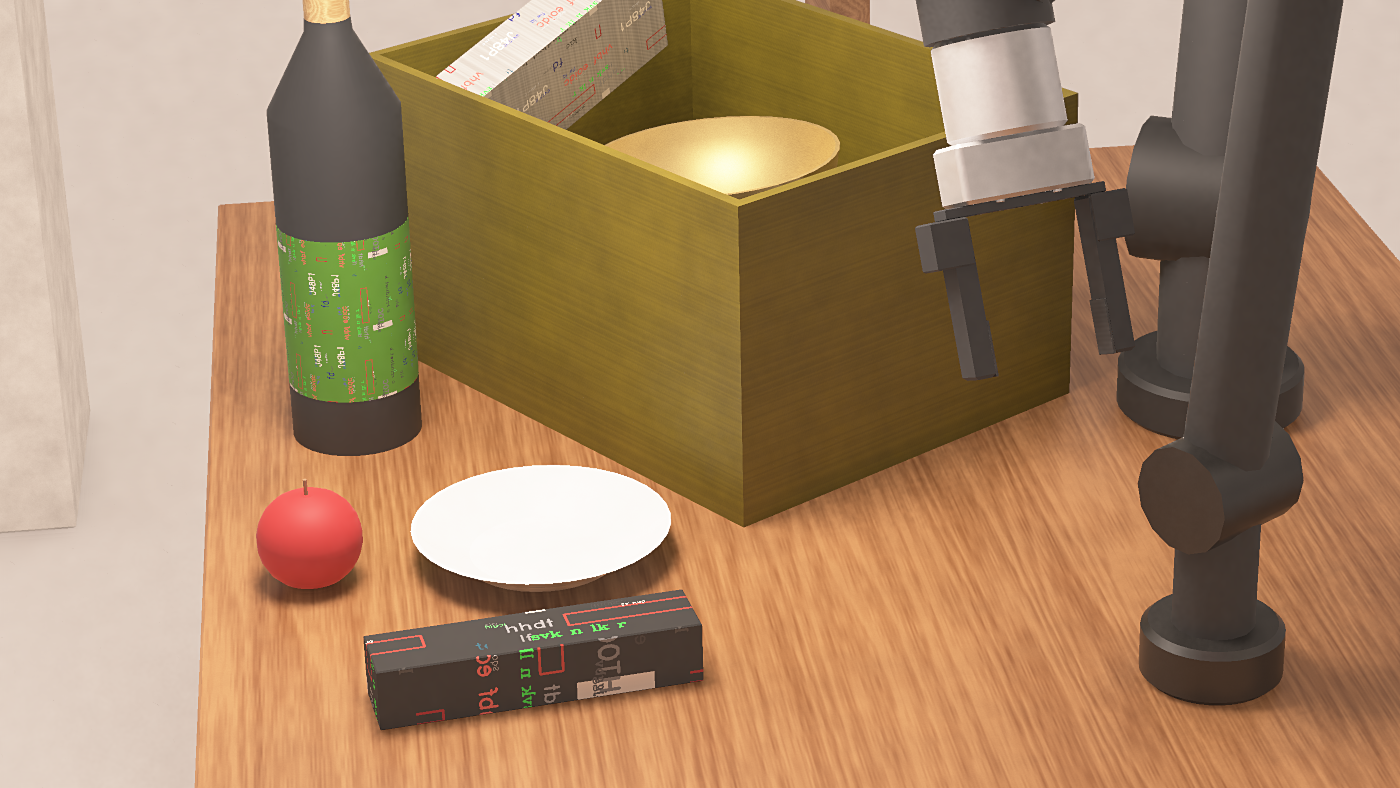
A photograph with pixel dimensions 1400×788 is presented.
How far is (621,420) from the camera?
6.789 ft

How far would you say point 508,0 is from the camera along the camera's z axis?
5532mm

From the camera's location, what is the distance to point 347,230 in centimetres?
203.8

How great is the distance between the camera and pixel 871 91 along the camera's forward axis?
7.310 feet

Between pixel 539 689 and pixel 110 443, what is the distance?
2218 millimetres

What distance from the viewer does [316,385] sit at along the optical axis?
2.089 m

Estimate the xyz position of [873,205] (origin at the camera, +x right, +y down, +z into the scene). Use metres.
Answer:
(0.110, -0.120, 1.984)

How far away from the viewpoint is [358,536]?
6.309 feet

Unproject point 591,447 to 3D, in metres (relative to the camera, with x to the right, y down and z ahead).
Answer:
(-0.073, 0.036, 2.106)

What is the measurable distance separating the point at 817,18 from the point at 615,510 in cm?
44.8

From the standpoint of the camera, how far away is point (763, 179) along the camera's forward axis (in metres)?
2.227

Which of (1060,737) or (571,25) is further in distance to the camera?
(571,25)

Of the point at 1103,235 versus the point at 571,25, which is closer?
the point at 1103,235

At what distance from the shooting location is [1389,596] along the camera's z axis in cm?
189.7

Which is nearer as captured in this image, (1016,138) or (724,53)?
(1016,138)

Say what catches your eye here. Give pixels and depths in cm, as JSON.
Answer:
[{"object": "box", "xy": [561, 55], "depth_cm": 216.5}]

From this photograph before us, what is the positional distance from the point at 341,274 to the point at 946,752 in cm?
55.6

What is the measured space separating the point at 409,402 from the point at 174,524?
5.435 ft
